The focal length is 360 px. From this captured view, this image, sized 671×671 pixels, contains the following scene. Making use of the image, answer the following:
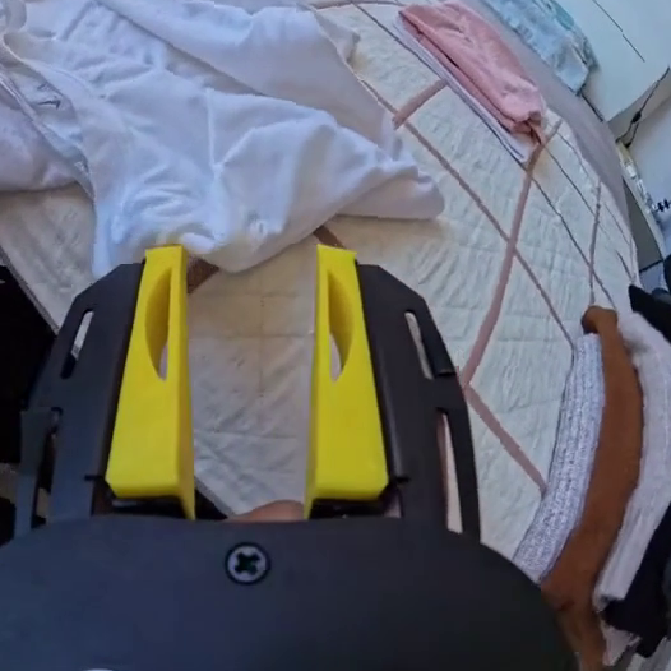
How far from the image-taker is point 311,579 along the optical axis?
0.05 meters

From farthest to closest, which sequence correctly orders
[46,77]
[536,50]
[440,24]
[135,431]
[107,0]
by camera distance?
[536,50] > [440,24] > [107,0] > [46,77] > [135,431]

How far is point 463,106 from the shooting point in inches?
17.31

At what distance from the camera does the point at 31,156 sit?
16.1 centimetres

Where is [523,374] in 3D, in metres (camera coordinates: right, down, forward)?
(0.183, 0.040, 0.329)

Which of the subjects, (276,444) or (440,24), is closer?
(276,444)

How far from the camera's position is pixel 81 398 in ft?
0.21

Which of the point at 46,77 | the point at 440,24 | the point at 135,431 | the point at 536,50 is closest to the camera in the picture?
the point at 135,431

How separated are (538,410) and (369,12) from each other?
0.58 metres

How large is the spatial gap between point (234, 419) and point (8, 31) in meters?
0.37

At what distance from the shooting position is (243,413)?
0.21 m

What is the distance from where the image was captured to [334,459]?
0.228 feet

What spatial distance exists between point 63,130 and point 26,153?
0.03 meters

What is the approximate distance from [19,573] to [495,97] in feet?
2.03

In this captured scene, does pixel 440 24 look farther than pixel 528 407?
Yes

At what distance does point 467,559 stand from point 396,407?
1.39 inches

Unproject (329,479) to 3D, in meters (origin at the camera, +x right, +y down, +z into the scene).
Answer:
(0.000, 0.027, 0.066)

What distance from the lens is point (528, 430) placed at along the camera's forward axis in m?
0.32

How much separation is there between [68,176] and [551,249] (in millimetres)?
543

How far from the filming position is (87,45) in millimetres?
175

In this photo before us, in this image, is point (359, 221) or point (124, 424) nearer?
point (124, 424)

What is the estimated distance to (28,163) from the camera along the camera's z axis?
16.1 centimetres

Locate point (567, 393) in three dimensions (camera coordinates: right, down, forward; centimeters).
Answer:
(27.0, 7.1, 37.6)
